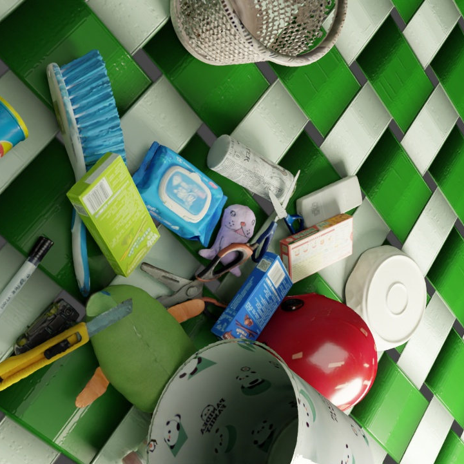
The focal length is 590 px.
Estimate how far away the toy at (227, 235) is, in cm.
92.8
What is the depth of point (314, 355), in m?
0.898
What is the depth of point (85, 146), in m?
0.763
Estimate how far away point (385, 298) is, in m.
1.114
